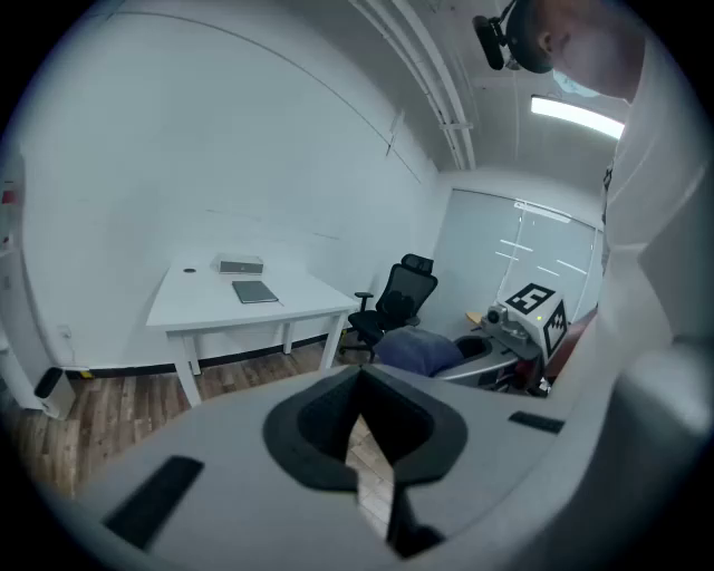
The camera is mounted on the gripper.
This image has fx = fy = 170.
Please tell me the depth of the spot at pixel [422, 152] as seen from the camera. (Unit: m) Number only. Answer: 1.67
For my depth test, please say which of the spot at pixel [449, 347] and the spot at pixel [348, 185] is the farther object. Answer: spot at pixel [348, 185]
How far does the camera sit from the spot at pixel [452, 345] in m? Number only. Answer: 0.17
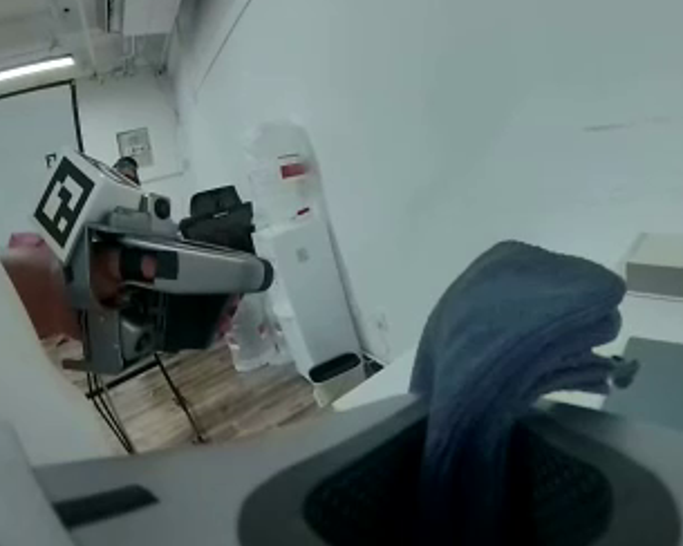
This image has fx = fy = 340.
Please tell me the depth of the spot at pixel [357, 354] as seen from the camera. (Unit: m) Number only. Answer: 1.64
For my depth test, please say which of the spot at pixel [180, 79] and the spot at pixel [345, 372] is the farther object. Answer: spot at pixel [180, 79]
How far does the camera sit from the spot at pixel [518, 236] in m? Number only. Answer: 0.73
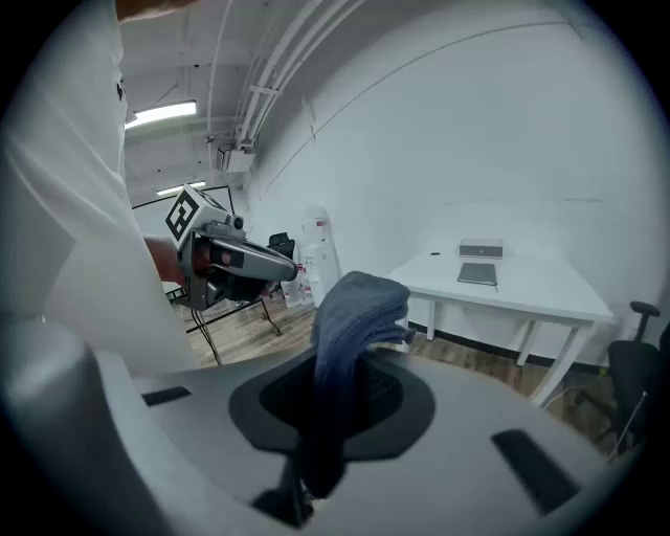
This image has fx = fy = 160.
Please tell me the depth of the spot at pixel [271, 209] as seen from the camera. (Unit: m) Number only. Answer: 2.90
For my depth test, please say which of the spot at pixel [350, 130] and the spot at pixel [362, 331] is the farther object. Answer: spot at pixel [350, 130]
How far does the camera sit from the spot at pixel [285, 155] in m? Number only. Answer: 1.93
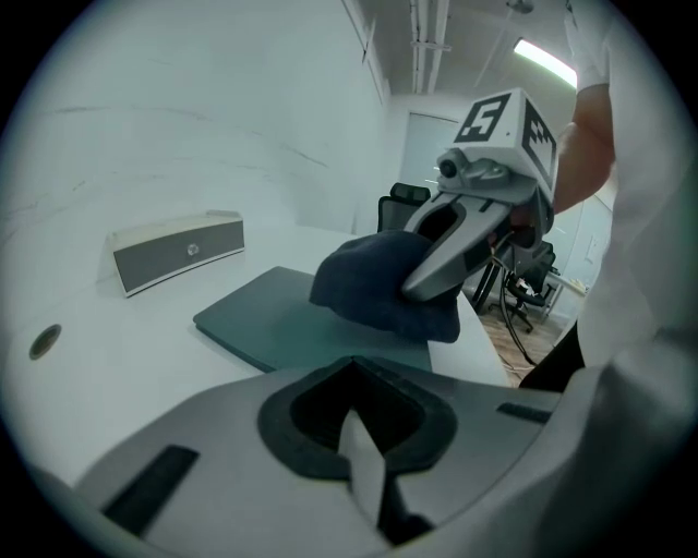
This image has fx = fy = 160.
Please tell me the depth of the spot at pixel [290, 303] as seen from the camera. (Unit: m) Number only. Answer: 0.17
For my depth test, please say which of the spot at pixel [467, 273] and the spot at pixel [253, 261] is the farther object. Answer: spot at pixel [253, 261]
How far does the camera sit from the spot at pixel [399, 287] in m? Number only. Answer: 0.12
